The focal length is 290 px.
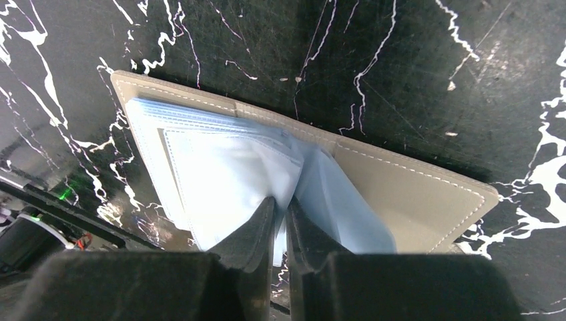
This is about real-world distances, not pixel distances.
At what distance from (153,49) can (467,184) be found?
0.131m

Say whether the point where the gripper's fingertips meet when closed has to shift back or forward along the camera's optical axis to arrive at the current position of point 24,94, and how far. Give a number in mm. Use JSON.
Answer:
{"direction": "forward", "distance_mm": 24}

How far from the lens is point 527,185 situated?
98mm

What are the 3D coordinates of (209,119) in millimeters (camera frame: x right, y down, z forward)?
(-30, -18, 119)

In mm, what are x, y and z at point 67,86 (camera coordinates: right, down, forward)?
(-115, -41, 152)

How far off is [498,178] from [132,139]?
0.580 feet

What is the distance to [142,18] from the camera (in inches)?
4.17

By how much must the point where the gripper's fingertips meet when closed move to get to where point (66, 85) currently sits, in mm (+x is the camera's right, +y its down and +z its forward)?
(-113, -60, 2)

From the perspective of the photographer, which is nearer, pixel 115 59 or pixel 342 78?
pixel 342 78

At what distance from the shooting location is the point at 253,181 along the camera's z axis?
134 mm

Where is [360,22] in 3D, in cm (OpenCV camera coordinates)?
(2.2, -4.0, 8.2)

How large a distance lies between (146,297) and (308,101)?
88 millimetres

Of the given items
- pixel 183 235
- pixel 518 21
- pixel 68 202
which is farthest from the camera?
pixel 68 202

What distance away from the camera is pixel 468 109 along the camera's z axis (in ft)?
0.288

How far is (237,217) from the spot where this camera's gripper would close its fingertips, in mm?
28

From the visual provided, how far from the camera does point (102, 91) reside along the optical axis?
0.144 m

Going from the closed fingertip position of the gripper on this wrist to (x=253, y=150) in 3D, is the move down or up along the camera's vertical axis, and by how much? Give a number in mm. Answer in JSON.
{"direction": "up", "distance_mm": 24}

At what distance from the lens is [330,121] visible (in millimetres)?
109

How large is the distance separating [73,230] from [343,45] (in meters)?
0.381

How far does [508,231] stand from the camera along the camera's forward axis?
11.5 cm

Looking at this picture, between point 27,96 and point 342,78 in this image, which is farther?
point 27,96

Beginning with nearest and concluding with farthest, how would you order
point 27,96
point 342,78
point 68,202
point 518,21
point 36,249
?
point 518,21 → point 342,78 → point 27,96 → point 68,202 → point 36,249

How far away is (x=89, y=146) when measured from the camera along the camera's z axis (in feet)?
0.622

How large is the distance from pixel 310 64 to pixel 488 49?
4.9cm

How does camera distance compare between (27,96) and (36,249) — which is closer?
(27,96)

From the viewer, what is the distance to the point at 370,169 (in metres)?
0.116

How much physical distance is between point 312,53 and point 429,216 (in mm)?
84
